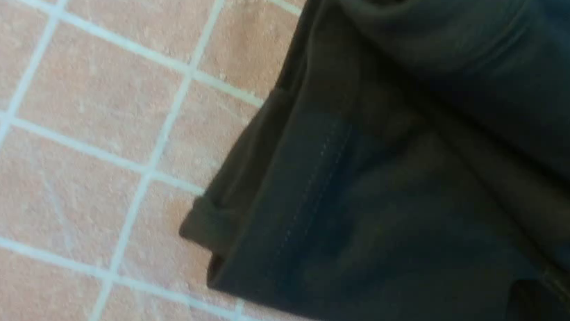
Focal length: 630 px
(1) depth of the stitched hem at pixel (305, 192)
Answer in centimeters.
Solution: 23.0 cm
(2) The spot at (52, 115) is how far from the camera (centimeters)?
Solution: 22.3 cm
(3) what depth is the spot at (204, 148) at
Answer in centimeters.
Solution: 23.8 cm
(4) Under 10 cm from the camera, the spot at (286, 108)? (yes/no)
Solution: no
